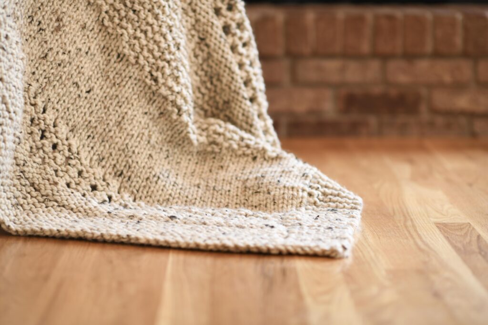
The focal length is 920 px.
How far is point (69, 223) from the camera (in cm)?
144.9
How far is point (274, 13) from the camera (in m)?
1.985
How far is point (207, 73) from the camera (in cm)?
161.9
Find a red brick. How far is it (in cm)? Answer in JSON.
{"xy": [424, 126], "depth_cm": 204.3}
